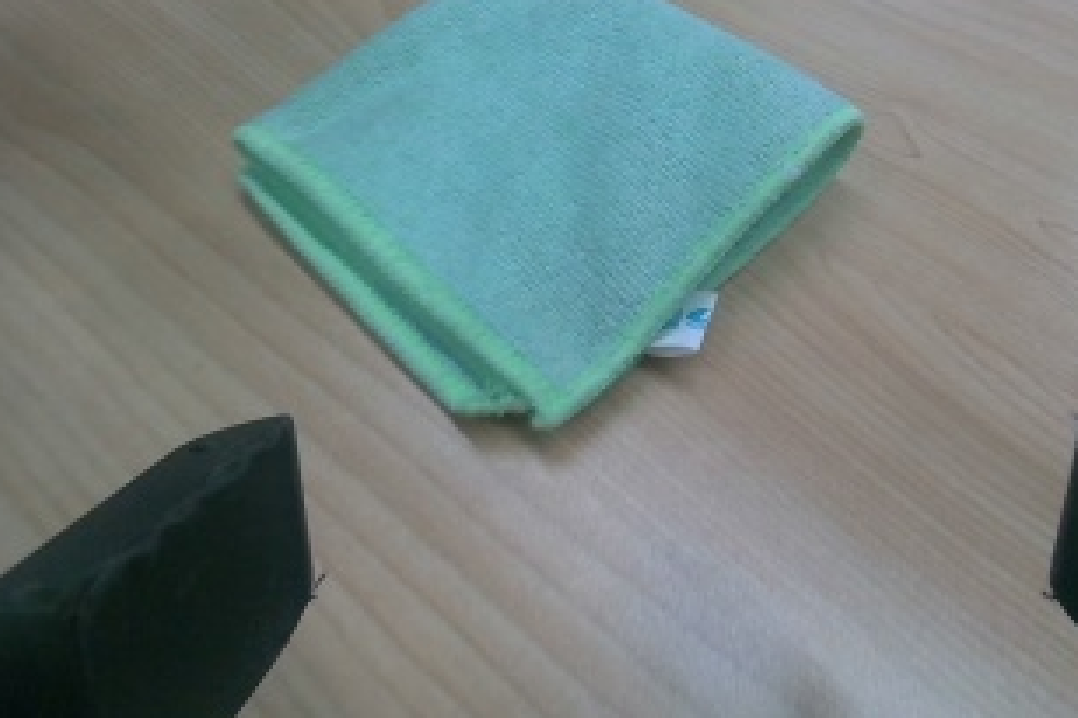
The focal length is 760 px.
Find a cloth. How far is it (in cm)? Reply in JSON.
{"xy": [547, 169], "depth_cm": 19.0}
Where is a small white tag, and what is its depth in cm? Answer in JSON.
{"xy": [684, 327], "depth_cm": 17.9}
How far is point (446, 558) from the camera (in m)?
0.16
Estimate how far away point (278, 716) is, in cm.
14.8
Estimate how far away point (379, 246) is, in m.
0.18
